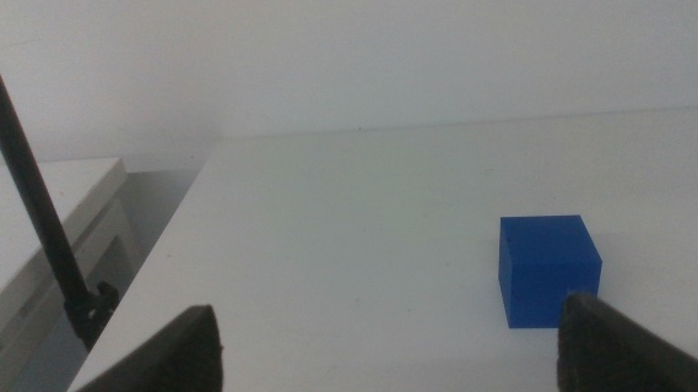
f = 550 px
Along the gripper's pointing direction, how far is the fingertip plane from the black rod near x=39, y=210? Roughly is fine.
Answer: roughly 29 cm
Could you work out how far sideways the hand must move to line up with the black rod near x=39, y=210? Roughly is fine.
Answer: left by 26 cm
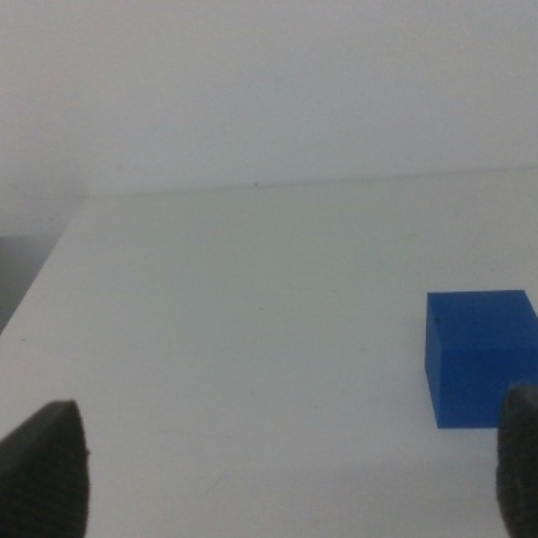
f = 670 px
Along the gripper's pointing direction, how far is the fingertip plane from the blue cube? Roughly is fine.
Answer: roughly 17 cm
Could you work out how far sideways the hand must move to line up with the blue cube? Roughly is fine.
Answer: right by 9 cm
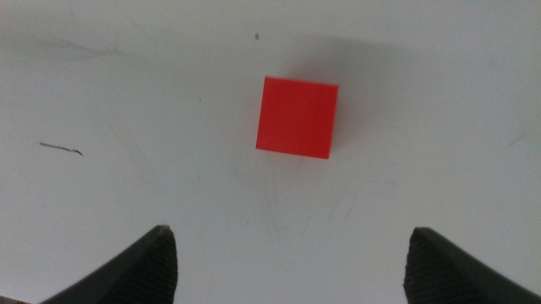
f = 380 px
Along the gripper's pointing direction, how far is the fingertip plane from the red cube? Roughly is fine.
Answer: roughly 14 cm
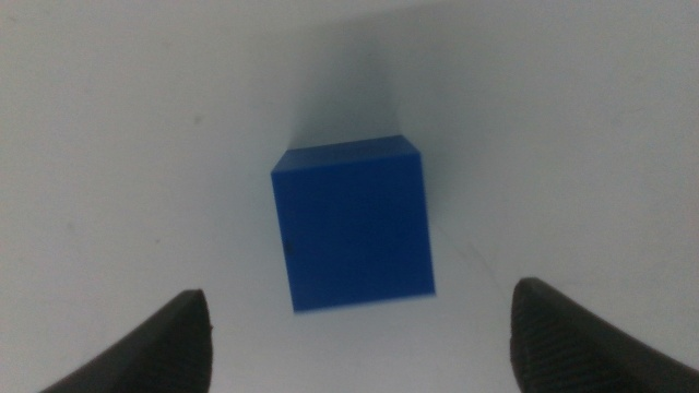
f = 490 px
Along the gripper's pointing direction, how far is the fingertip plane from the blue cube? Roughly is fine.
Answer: roughly 5 cm
